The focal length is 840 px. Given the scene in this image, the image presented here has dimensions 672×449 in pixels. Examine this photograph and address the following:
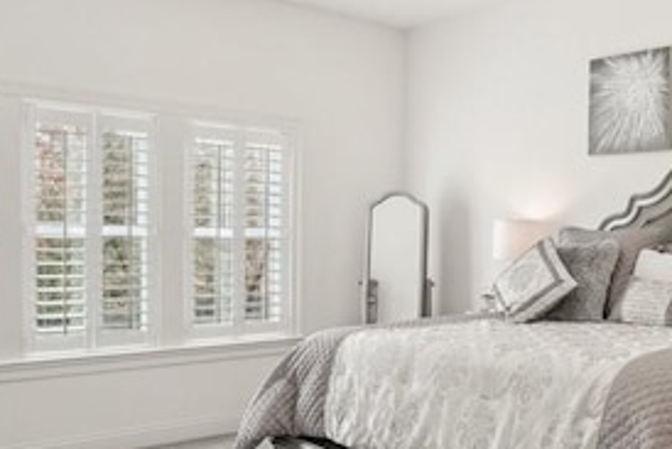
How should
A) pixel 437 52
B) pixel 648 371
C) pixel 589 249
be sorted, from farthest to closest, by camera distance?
pixel 437 52 > pixel 589 249 > pixel 648 371

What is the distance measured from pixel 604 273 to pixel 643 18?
1.78 meters

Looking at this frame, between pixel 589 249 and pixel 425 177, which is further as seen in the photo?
pixel 425 177

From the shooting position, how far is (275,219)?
594cm

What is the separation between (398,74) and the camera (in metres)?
6.51

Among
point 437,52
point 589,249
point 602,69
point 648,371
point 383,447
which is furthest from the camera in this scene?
point 437,52

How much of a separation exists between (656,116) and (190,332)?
316 cm

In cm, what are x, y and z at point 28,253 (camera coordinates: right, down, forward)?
(-162, 17, 504)

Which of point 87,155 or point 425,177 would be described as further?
point 425,177

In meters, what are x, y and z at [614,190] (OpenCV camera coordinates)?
(1.68, -0.21, 4.87)

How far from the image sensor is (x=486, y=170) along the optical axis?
5.80 m

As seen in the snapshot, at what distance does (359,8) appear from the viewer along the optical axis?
5947 mm

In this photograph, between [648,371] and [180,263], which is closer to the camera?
[648,371]

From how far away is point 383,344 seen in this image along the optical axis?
3171 mm

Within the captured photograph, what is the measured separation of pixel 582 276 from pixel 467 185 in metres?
2.20

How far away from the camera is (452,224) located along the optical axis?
6109 millimetres

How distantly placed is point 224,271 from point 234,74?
1272mm

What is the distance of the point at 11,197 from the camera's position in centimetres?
500

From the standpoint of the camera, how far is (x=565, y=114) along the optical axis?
17.1 ft

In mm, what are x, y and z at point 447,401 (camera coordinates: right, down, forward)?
(379, 595, 2807)

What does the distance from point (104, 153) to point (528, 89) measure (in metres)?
2.63

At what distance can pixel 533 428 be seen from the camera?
2.49m

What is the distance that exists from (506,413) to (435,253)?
3.66 metres
